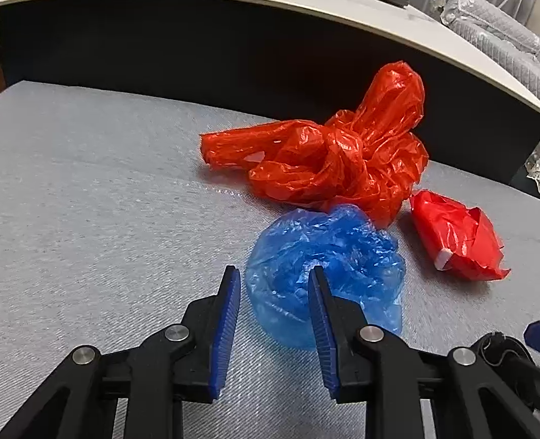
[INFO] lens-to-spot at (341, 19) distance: 18 cm
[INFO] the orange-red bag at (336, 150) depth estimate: 16 cm
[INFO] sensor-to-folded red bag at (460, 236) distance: 16 cm
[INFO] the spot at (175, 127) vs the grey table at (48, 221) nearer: The grey table at (48, 221)
